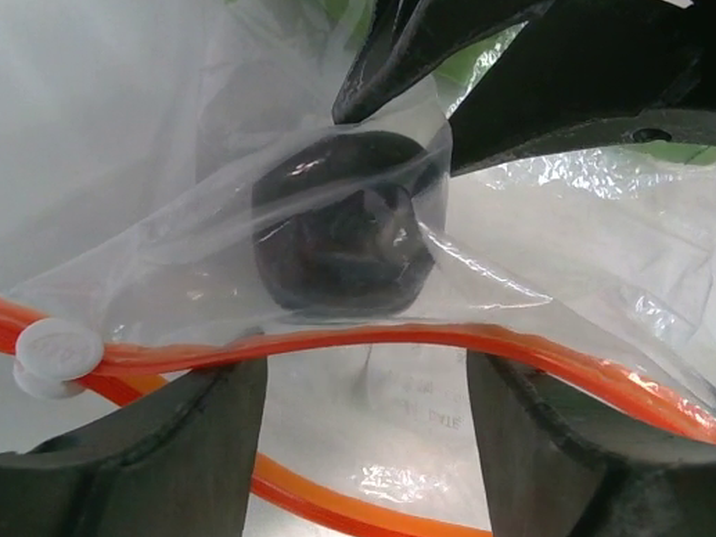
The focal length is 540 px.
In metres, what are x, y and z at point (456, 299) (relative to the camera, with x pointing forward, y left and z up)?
(0.212, -0.039, -0.012)

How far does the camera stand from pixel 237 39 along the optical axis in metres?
0.212

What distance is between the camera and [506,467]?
0.104 meters

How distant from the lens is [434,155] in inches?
5.66

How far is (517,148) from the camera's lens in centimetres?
14.0

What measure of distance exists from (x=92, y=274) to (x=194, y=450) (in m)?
0.107

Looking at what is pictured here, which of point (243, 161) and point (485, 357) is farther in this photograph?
point (243, 161)

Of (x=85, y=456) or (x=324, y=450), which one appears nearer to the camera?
(x=85, y=456)

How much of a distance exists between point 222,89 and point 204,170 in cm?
3.4

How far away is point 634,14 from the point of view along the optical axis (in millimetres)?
114

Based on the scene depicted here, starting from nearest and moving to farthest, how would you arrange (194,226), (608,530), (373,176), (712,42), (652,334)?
1. (608,530)
2. (712,42)
3. (373,176)
4. (194,226)
5. (652,334)

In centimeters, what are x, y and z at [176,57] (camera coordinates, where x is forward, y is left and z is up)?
(20.2, 6.7, 7.8)

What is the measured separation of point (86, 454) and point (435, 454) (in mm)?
149

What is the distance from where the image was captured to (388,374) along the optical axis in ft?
0.651

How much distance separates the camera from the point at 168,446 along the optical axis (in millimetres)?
77

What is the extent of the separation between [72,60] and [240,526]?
165 millimetres

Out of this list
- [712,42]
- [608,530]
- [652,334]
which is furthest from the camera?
[652,334]

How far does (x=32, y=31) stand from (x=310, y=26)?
101 millimetres

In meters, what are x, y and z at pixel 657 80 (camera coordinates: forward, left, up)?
(0.112, -0.063, 0.040)

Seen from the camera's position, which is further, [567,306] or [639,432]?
[567,306]

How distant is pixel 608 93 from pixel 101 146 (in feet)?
0.518

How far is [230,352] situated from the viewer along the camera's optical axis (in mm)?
119

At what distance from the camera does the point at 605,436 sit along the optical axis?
7.6 centimetres
